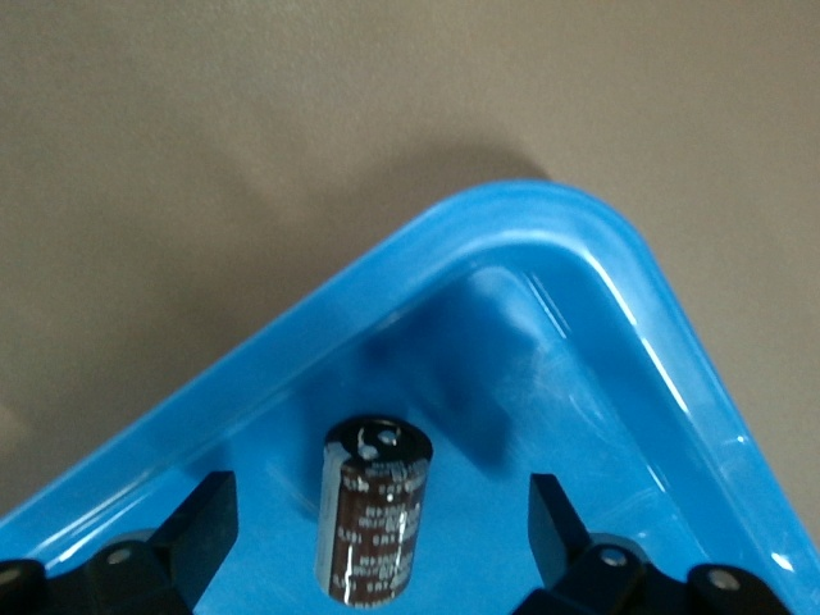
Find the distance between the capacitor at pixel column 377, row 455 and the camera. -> I'd say 13.2 cm.
